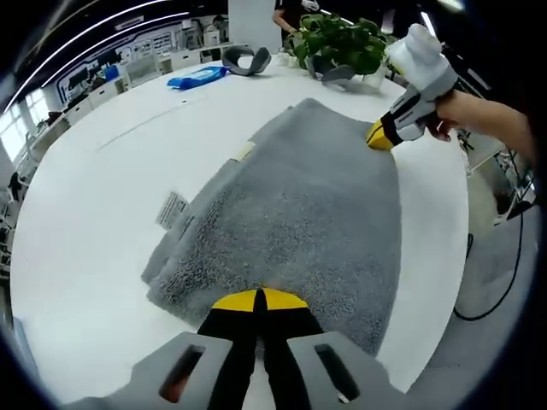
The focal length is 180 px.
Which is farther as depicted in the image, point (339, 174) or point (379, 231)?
point (339, 174)

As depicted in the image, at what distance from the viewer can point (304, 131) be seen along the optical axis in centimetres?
21.8

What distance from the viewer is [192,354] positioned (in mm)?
48

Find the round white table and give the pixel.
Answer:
(77,222)

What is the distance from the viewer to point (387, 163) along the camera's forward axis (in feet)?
0.67

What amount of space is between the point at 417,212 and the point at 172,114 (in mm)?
449

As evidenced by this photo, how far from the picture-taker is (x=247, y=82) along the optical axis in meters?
0.41

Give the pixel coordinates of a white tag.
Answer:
(171, 207)

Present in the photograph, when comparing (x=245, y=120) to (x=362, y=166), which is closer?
(x=362, y=166)

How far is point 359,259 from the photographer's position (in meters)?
0.12

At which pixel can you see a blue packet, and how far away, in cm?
[198,77], 39.9 cm

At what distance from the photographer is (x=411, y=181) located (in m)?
0.21

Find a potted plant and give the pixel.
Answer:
(338, 38)

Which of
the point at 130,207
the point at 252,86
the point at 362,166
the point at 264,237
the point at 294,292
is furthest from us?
the point at 252,86

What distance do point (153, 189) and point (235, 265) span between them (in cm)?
13.8

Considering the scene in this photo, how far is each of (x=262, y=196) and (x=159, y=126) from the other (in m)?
0.26

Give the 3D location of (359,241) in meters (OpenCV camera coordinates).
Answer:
(0.075, 0.027, 0.133)

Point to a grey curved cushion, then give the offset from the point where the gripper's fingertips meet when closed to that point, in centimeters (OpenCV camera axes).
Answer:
(244, 58), offset (-13.0, -88.2, 62.0)

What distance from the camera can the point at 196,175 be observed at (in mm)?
191

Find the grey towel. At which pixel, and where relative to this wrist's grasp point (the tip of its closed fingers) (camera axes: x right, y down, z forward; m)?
(299,205), offset (0.028, -0.053, 0.022)

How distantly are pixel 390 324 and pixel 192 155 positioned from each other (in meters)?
0.28

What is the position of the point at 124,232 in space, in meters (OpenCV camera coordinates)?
(-0.148, 0.026, 0.143)

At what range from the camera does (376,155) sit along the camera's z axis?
21.2cm
